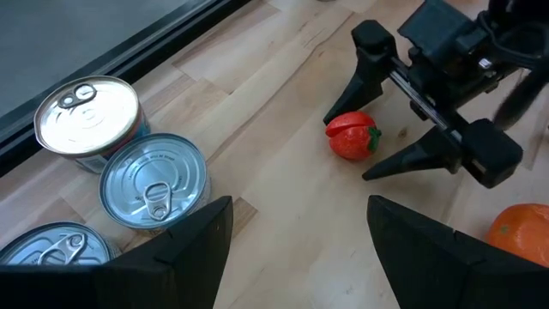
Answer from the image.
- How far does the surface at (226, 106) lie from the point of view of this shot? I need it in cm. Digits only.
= 30.7
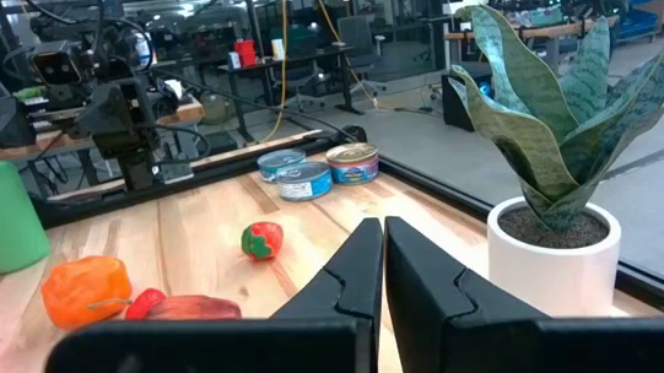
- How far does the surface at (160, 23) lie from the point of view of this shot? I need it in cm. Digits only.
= 428.1
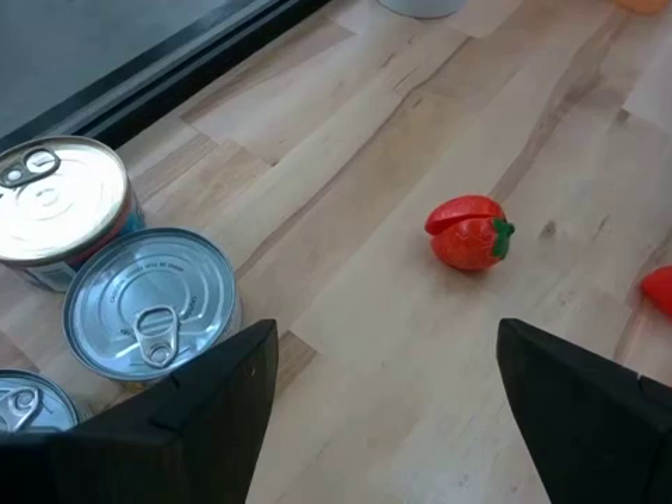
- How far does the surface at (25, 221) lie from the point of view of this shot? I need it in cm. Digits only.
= 24.6
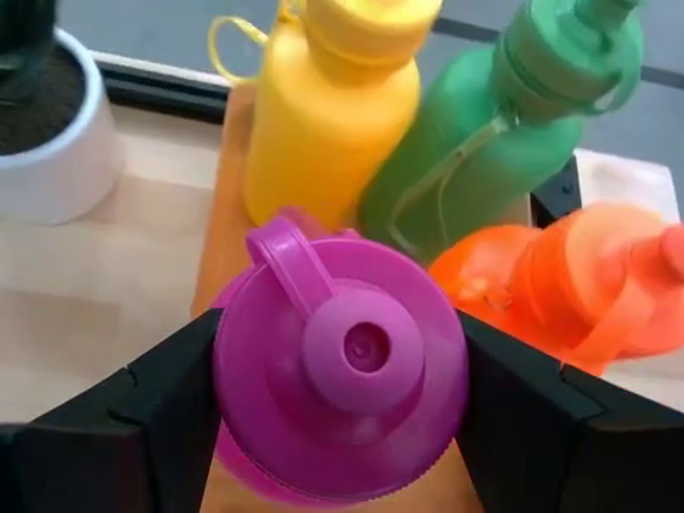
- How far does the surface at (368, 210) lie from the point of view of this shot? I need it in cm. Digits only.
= 27.9
